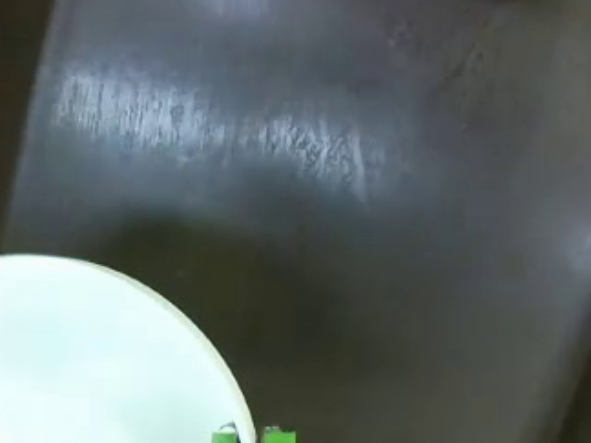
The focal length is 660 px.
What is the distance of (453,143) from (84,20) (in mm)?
143

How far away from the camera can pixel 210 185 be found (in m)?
0.240

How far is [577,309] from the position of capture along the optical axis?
0.855ft

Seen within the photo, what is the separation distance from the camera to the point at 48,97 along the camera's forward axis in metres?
0.230

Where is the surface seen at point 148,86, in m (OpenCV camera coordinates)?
(-0.052, -0.050, 0.233)

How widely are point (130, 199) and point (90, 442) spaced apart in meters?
0.107

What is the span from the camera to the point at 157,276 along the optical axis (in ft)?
0.801

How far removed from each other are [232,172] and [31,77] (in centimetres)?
8.3

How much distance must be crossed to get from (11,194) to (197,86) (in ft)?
0.265

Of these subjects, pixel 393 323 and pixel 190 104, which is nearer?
pixel 190 104

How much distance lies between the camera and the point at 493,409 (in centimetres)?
26.5

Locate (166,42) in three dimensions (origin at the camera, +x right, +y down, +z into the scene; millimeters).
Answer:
(-45, -65, 231)

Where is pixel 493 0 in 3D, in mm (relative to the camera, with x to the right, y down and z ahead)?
(76, -85, 238)

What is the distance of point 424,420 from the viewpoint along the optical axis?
26.3 cm

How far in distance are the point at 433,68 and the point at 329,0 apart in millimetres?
45

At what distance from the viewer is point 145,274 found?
0.243m

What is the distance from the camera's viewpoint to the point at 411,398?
0.857 ft

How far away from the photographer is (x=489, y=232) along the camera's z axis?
0.826 feet

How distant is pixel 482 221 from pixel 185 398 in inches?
5.82

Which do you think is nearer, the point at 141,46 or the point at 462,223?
the point at 141,46
